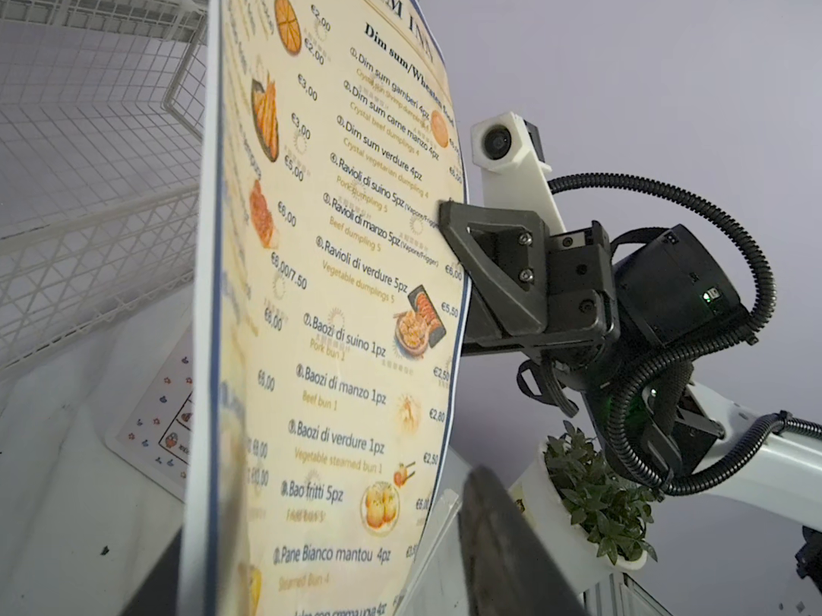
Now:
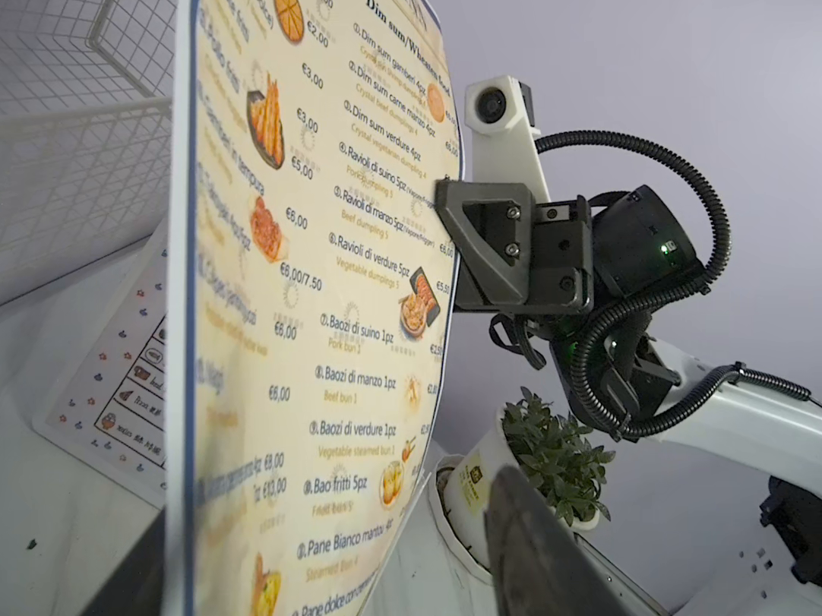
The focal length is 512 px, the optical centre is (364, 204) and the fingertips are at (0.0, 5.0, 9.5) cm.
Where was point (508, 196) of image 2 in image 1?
[518, 222]
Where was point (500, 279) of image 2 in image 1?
[513, 303]
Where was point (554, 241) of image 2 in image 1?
[571, 266]
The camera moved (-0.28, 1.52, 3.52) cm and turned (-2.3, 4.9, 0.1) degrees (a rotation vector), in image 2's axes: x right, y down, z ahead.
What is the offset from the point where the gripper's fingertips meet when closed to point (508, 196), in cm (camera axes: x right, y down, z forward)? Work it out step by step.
Same point in image 1: (518, 222)
Lens distortion: small, but non-square pixels can throw off triangulation
Depth ≈ 29.0 cm
Right of the camera = (x - centre x) * depth / focal length = (508 - 364) * 29.0 / 512 = 8.2 cm
Down from the camera = (y - centre y) * depth / focal length = (196 - 204) * 29.0 / 512 = -0.5 cm
From the fingertips = (right, down, depth) - fingertips = (8.2, -0.5, 29.0) - (0.0, 5.0, 9.5) = (8.2, -5.5, 19.5) cm
If I closed now, would that point be between the fingertips? no
